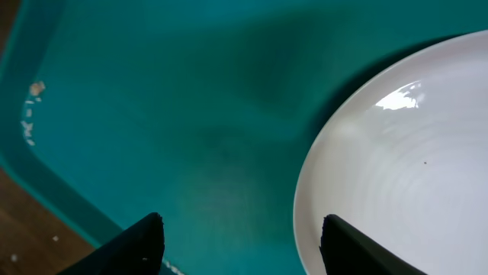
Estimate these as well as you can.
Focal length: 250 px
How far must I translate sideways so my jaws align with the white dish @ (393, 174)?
Right: 0.091 m

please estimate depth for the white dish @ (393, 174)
0.148 m

